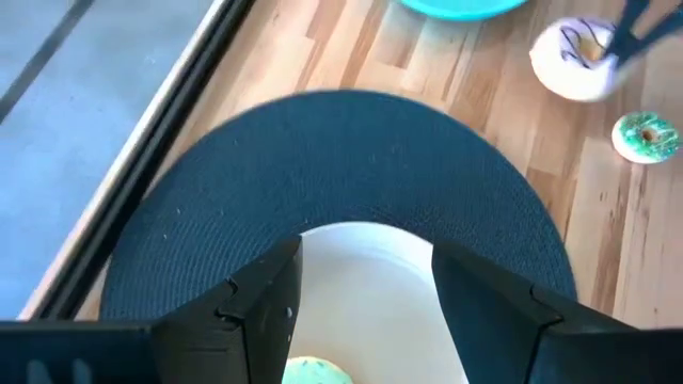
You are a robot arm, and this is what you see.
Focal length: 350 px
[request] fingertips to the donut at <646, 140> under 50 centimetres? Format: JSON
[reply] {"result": true}
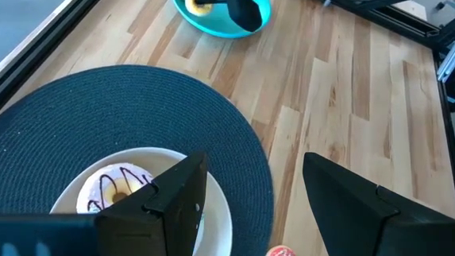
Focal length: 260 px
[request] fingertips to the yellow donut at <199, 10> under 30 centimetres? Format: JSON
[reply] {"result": false}
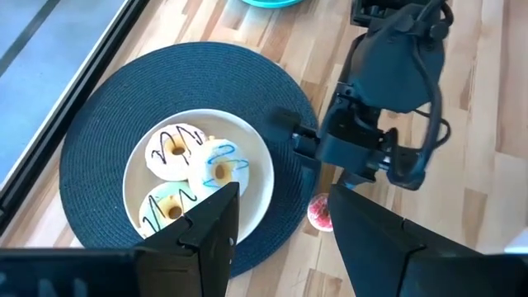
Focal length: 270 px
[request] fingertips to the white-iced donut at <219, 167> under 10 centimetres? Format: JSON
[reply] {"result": false}
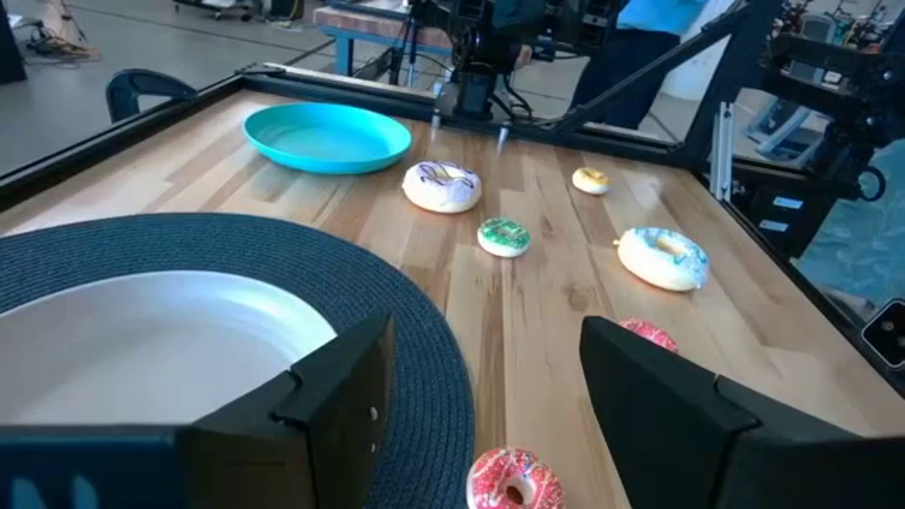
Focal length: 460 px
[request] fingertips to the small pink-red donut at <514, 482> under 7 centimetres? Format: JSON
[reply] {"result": false}
